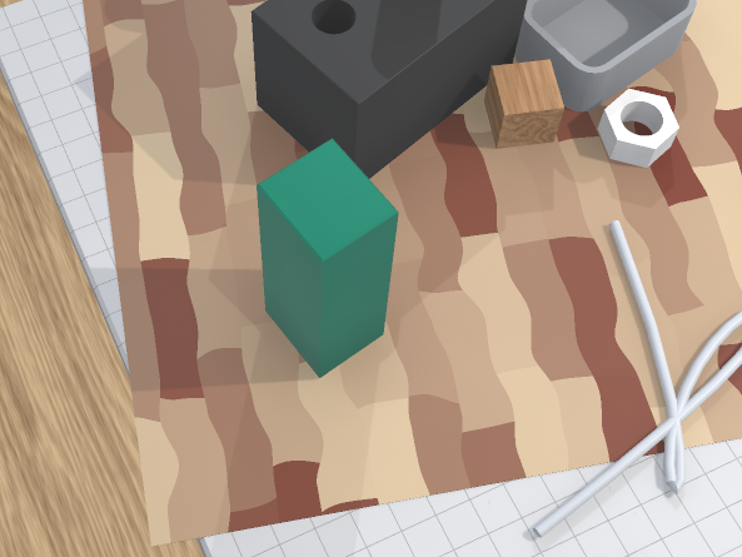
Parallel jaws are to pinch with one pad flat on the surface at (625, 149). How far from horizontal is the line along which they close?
Approx. 0 deg

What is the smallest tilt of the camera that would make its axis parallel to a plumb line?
Approx. 28 deg

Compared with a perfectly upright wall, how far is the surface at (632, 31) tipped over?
Approx. 90 deg

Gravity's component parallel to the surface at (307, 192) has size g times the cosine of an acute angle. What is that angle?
Approx. 90 deg

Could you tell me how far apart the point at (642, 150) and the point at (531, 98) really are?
Approx. 2.4 inches

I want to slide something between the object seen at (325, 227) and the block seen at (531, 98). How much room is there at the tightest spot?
Approx. 4.3 inches

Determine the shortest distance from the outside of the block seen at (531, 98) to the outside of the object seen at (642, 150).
Approx. 0.9 inches

